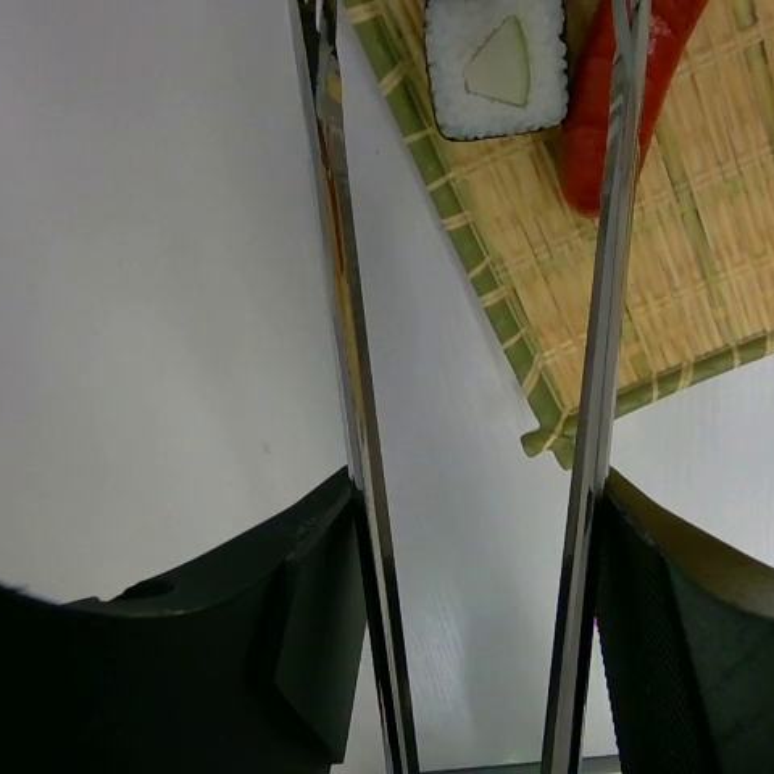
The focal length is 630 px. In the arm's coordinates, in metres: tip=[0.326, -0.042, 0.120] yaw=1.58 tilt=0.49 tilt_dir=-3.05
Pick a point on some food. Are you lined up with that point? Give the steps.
Food: pixel (494, 52)
Spot straight below the gripper: (490, 336)
Error right in the image: about 0.002 m
Error up in the image: about 0.096 m
Image right, in the arm's axes = (cos(yaw), sin(yaw)) = (cos(1.58), sin(1.58)) = (-0.009, 1.000)
Image up, in the arm's axes = (-sin(yaw), cos(yaw)) = (-1.000, -0.009)
Move = error right * image right + error up * image up = 0.002 * (-0.009, 1.000) + 0.096 * (-1.000, -0.009) = (-0.096, 0.001) m
New position = tip + move = (0.326, -0.042) + (-0.096, 0.001) = (0.230, -0.041) m
Distance to move = sqrt((-0.096)^2 + 0.001^2) = 0.096 m
Lined up (within 0.02 m)? 0.096 >= 0.02, so no
